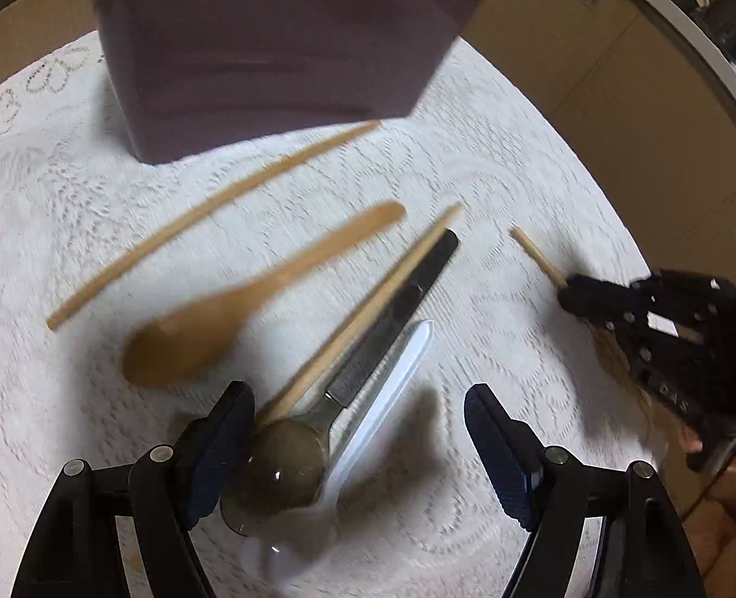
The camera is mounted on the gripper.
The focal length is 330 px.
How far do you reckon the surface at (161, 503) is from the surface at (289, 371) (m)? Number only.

0.076

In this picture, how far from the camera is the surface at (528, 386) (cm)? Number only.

15.8

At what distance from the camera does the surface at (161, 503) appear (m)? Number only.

0.051

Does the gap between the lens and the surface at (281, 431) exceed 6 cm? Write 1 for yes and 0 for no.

1

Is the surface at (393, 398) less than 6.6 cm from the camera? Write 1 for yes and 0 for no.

0

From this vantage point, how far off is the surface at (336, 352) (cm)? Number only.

13.3

